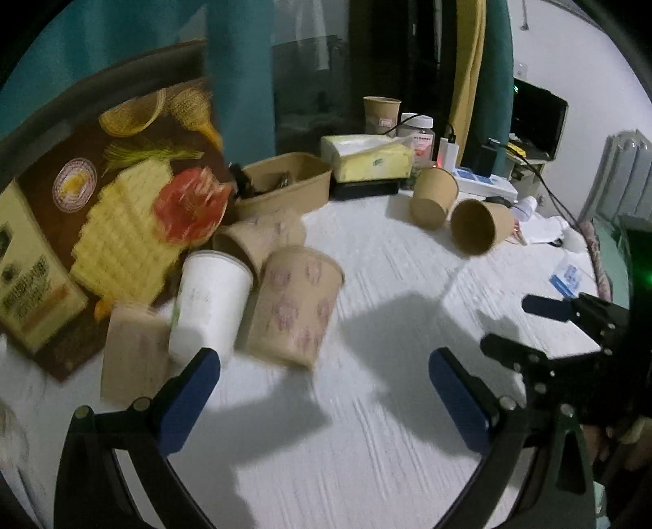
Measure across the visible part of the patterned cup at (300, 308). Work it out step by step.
Real size ≈ 5.6 cm
Opposite edges: (259, 294), (329, 318)
Size in the image = √((329 − 259)² + (318 − 294)²) = 74 px
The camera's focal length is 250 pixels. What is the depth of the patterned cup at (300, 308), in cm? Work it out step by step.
Depth = focal length × real size / size in the image = 250 × 5.6 / 74 = 18.9 cm
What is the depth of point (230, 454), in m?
0.148
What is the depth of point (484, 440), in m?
0.056
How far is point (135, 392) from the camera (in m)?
0.137
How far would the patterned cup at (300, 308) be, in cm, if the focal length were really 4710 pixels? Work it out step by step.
Depth = focal length × real size / size in the image = 4710 × 5.6 / 74 = 356.4 cm
